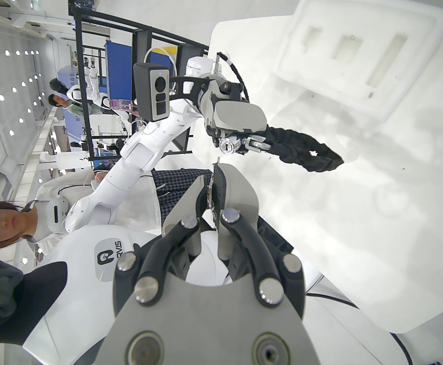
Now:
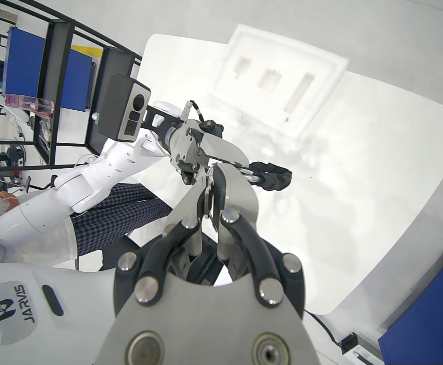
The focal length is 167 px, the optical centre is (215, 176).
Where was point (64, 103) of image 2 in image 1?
hidden
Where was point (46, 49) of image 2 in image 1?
[133, 56]
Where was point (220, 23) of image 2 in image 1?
out of view
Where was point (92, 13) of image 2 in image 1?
[166, 13]
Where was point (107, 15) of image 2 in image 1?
[178, 13]
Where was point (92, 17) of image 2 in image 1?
[166, 18]
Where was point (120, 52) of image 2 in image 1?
[191, 47]
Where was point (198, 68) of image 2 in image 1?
[262, 49]
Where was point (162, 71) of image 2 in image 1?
hidden
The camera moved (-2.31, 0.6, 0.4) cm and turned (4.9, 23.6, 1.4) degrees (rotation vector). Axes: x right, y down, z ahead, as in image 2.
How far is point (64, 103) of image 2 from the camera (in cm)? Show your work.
Same point in image 1: hidden, so can't triangulate
Depth by eye ≈ 156.9 cm
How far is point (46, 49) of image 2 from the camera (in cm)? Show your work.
Same point in image 1: (133, 56)
Lens distortion: too large to triangulate
Depth by eye ≈ 75.7 cm
